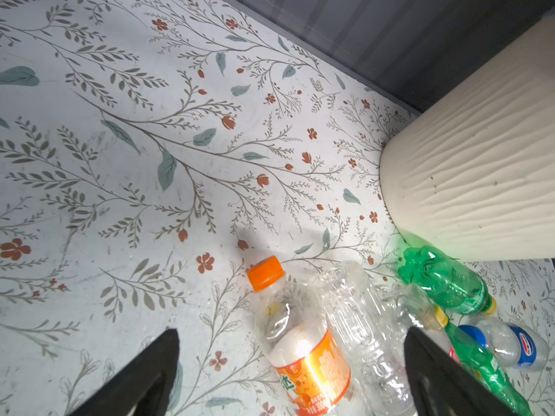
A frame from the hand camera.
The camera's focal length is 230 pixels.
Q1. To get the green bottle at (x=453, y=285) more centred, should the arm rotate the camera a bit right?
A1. yes

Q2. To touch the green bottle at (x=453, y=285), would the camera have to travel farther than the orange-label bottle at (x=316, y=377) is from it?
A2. yes

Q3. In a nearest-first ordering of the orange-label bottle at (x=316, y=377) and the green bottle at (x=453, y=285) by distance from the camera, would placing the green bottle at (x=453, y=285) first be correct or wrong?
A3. wrong

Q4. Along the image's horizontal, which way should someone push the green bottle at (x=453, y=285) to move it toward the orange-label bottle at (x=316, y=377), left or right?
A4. left

